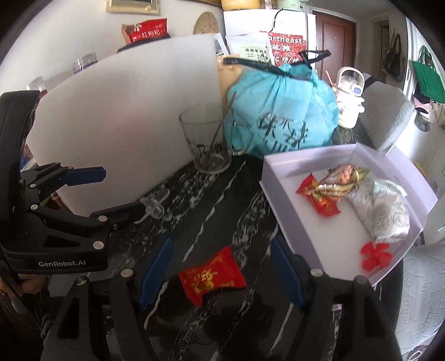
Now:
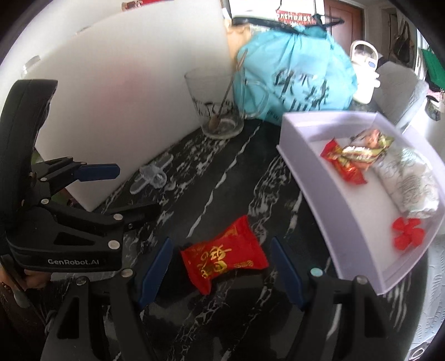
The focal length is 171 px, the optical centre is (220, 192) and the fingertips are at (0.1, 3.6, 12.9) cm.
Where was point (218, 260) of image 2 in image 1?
[207, 280]
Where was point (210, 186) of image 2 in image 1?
[201, 218]
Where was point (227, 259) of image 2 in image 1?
[214, 280]
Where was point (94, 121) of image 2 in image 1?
[98, 156]
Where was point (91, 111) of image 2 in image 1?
[95, 147]
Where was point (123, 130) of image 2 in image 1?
[125, 165]
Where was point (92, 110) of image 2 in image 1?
[96, 145]
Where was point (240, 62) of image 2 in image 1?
[229, 104]
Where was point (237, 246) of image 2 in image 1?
[222, 270]
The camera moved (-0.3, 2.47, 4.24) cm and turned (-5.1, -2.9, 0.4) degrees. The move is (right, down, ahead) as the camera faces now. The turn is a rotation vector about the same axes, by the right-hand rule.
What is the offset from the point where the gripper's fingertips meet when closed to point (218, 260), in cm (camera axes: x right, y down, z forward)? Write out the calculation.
Match in image 1: (207, 280)
Lens distortion: too large to triangulate
Estimated depth ~ 13.3 cm
Right of the camera ~ -0.2 cm
Down from the camera ~ 5.6 cm
From the fingertips = (right, down, depth) - fingertips = (-0.2, 5.6, 13.3) - (0.1, 3.6, 12.9) = (-0.3, 2.0, 0.4) cm
Between the fingers? no
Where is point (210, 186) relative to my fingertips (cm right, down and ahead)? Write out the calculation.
Match in image 1: (201, 218)
Lens distortion: small
With the camera's turn undone = (201, 218) rotated by (5.1, 2.9, -0.4) degrees = (210, 203)
Parallax in y = 203 - 186 = 17 px
Pixels from centre = 203 - 192 = 11 px
Depth = (focal length * move down - pixels from centre * move ahead) / parallax = (171 * 2.47 - 11 * 4.24) / 17 = (422.37 - 46.64) / 17 = 375.73 / 17 = 22.1 cm
Right of the camera = (x - centre x) * depth / focal length = (210 - 220) * 22.1 / 171 = -1.3 cm
Down from the camera = (y - centre y) * depth / focal length = (186 - 192) * 22.1 / 171 = -0.8 cm
From the fingertips = (right, down, depth) - fingertips = (-1.3, -0.8, 22.1) - (0.1, 3.6, 12.9) = (-1.4, -4.4, 9.2) cm
Between the fingers? no
